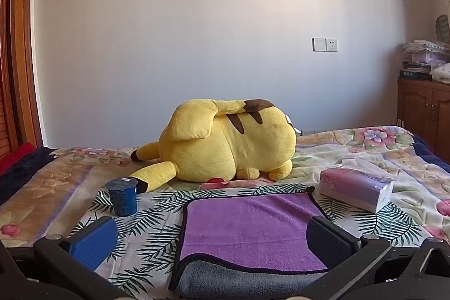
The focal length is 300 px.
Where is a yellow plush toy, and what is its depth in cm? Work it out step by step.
Pixel: (210, 139)
Edge pixels: (208, 99), (215, 177)
Span in pixels = sqrt((215 - 208)^2 + (177 - 99)^2) = 78 px
Physical span: about 21.0 cm
Distance from the camera = focal length * physical span / span in pixels = 300 * 21.0 / 78 = 80.8 cm
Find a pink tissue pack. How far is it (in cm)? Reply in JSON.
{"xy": [368, 191], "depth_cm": 53.5}
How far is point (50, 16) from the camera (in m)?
1.578
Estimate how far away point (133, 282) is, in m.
0.379
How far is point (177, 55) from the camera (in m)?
1.701
